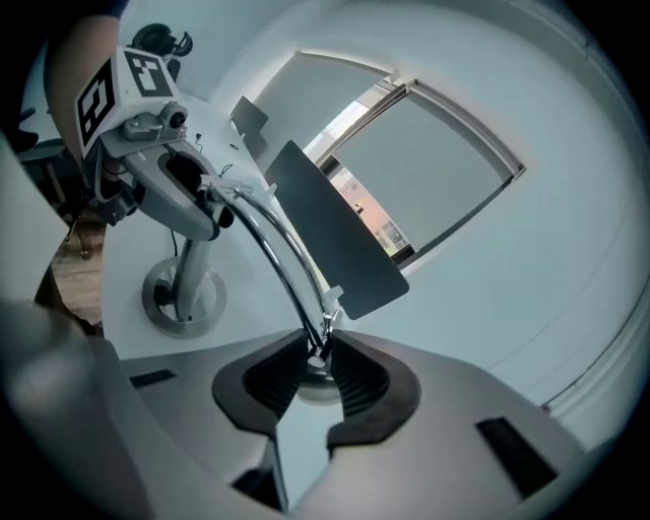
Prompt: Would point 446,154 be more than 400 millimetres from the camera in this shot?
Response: Yes

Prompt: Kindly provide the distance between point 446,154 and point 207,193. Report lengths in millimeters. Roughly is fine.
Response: 884

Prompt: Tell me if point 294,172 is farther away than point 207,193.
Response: Yes

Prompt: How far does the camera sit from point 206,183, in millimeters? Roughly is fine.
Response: 99

